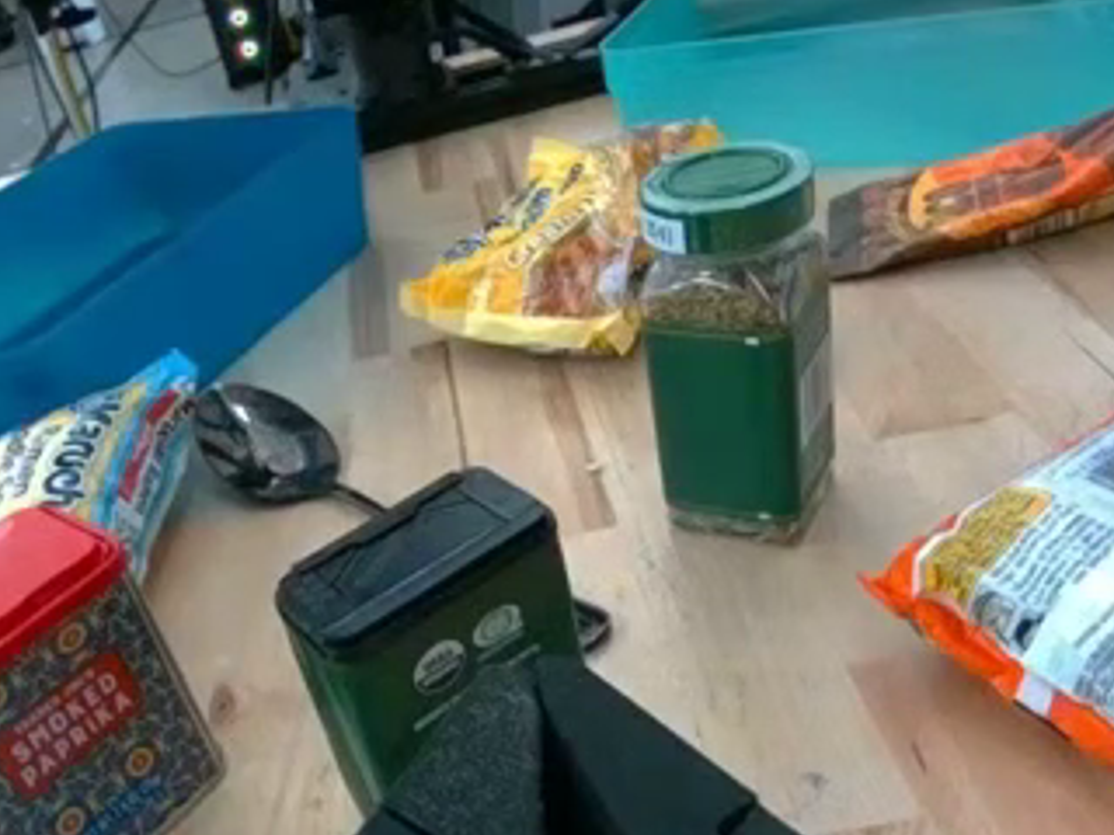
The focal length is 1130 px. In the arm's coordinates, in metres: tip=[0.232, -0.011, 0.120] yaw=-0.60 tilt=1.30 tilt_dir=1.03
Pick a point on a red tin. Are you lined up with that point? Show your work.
Red tin: at (26, 694)
Going straight down, the gripper lands: below the picture
Error right in the picture: about -0.122 m
Error up in the picture: about 0.108 m
Picture right, in the arm's axes = (cos(yaw), sin(yaw)) = (cos(-0.60), sin(-0.60)) = (0.825, -0.565)
Picture up, in the arm's axes = (-sin(yaw), cos(yaw)) = (0.565, 0.825)
Move = error right * picture right + error up * picture up = -0.122 * (0.825, -0.565) + 0.108 * (0.565, 0.825) = (-0.040, 0.158) m
Goal = tip + move = (0.232, -0.011) + (-0.040, 0.158) = (0.192, 0.147) m
Distance to move = sqrt((-0.040)^2 + 0.158^2) = 0.163 m
Lined up (within 0.02 m)? 0.163 >= 0.02, so no
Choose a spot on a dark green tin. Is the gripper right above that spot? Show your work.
Dark green tin: at (419, 627)
Going straight down, the gripper lands: below the picture
Error right in the picture: about -0.027 m
Error up in the picture: about 0.094 m
Picture right, in the arm's axes = (cos(yaw), sin(yaw)) = (cos(-0.60), sin(-0.60)) = (0.825, -0.565)
Picture up, in the arm's axes = (-sin(yaw), cos(yaw)) = (0.565, 0.825)
Move = error right * picture right + error up * picture up = -0.027 * (0.825, -0.565) + 0.094 * (0.565, 0.825) = (0.031, 0.093) m
Goal = tip + move = (0.232, -0.011) + (0.031, 0.093) = (0.263, 0.082) m
Distance to move = sqrt(0.031^2 + 0.093^2) = 0.098 m
Lined up (within 0.02 m)? 0.098 >= 0.02, so no
